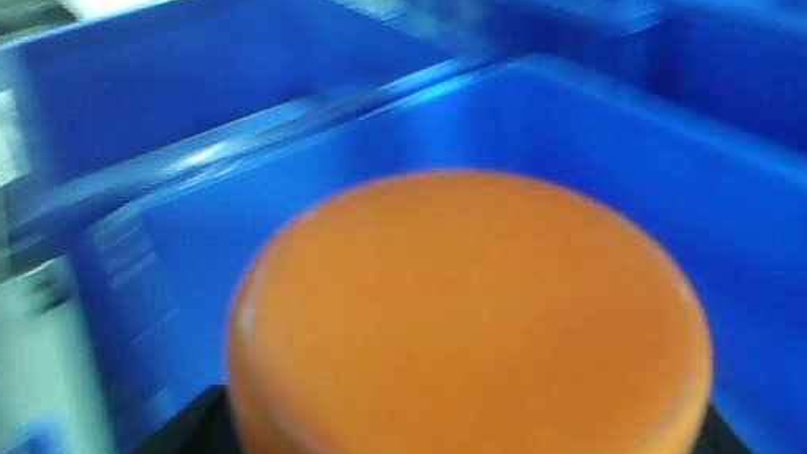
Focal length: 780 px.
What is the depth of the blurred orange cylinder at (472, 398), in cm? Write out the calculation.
Actual span ≈ 4.7 cm
Edges: (230, 398), (708, 398)
Span in pixels = 708 − 230 = 478 px
Depth = focal length × actual span / span in pixels = 780 × 4.7 / 478 = 7.7 cm
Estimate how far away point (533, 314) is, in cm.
7.9
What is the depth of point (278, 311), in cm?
8.0
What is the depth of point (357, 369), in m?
0.07
